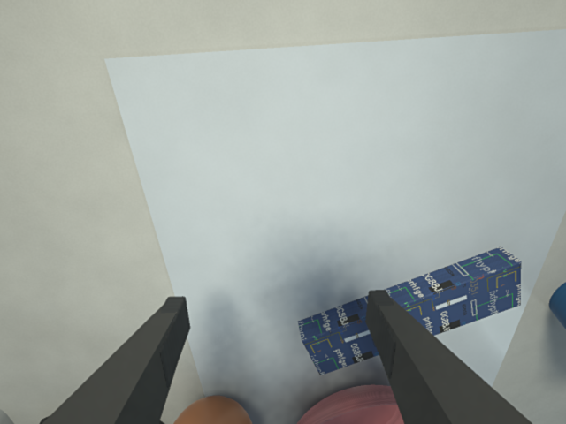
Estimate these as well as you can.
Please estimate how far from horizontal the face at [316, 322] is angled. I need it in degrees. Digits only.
90
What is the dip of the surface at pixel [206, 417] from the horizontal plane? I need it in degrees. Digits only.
83
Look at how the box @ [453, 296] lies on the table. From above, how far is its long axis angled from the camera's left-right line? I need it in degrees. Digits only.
21
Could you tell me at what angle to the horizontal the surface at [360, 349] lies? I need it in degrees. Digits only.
0
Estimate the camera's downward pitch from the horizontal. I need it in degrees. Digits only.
63
